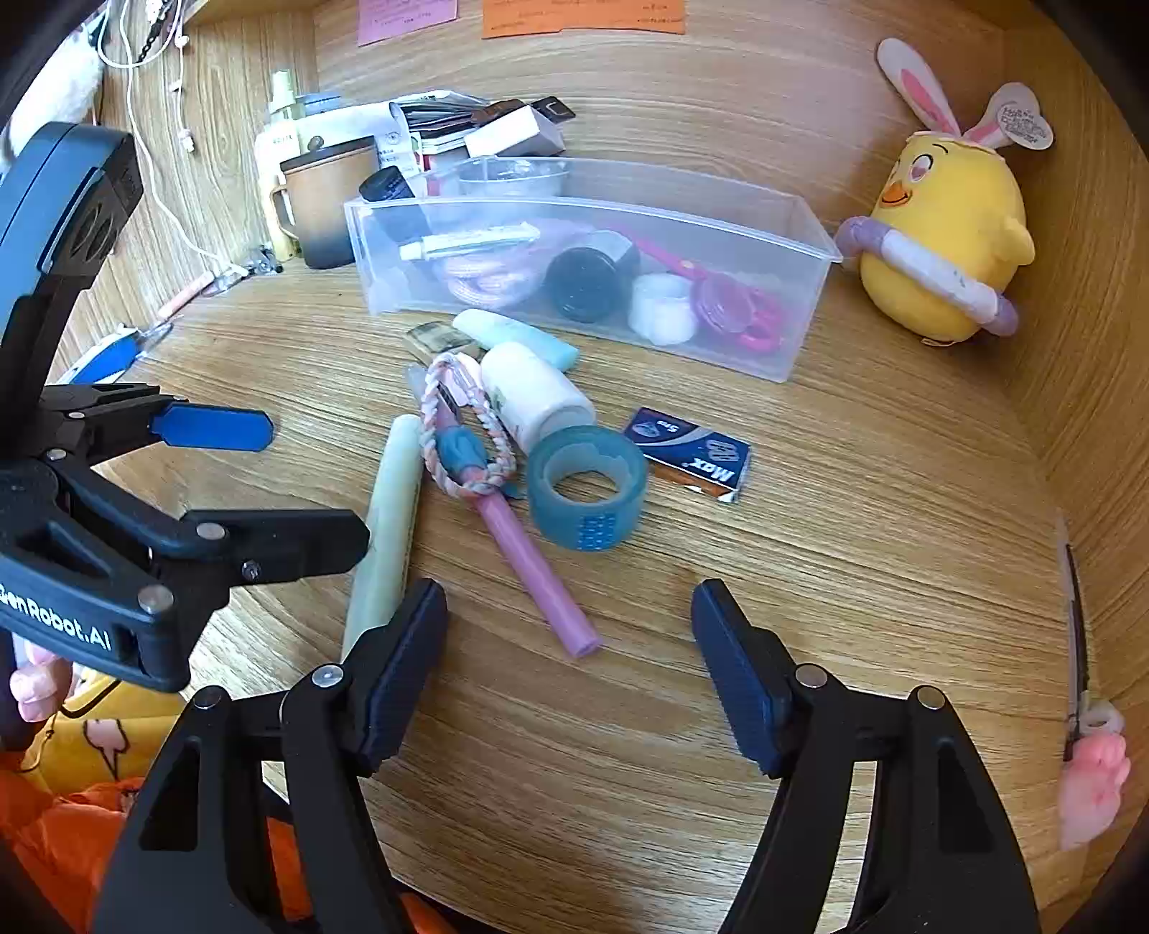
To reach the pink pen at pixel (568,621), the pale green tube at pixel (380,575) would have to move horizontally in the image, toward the right.
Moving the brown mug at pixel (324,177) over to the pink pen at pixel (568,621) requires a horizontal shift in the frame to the right.
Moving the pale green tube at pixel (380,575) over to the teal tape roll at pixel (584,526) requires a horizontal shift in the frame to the right.
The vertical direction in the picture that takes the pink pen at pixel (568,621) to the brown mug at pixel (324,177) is up.
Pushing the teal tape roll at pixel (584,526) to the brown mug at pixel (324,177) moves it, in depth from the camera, farther
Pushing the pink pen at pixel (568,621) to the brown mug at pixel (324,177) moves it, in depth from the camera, farther
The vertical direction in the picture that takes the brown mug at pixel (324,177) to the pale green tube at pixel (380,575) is down.
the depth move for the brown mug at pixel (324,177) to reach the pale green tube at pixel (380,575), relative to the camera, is closer
